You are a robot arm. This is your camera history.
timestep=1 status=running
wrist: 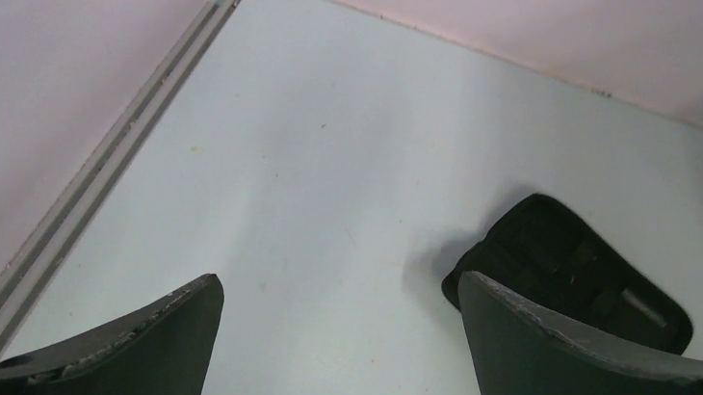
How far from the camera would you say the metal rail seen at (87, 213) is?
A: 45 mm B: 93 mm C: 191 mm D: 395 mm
D
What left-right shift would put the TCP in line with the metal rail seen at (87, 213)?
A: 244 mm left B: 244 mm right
A
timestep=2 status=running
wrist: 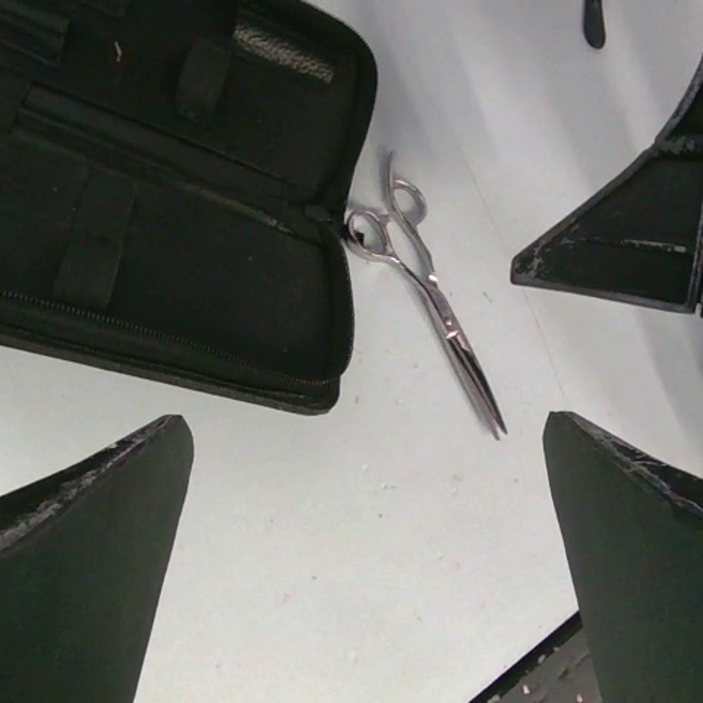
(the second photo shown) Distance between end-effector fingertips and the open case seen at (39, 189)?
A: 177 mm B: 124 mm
A
